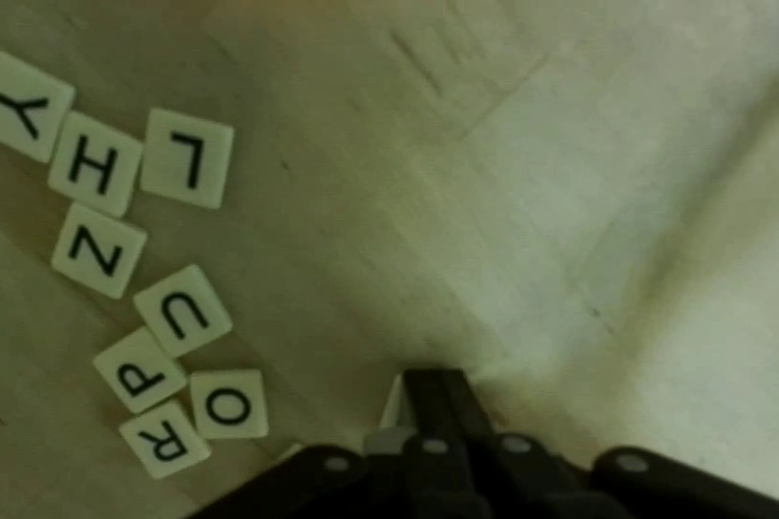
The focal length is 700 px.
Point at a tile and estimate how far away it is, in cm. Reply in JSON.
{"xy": [25, 103], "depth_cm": 15.5}
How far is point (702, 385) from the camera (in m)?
0.168
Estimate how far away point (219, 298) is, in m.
0.172
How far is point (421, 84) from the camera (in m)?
0.149
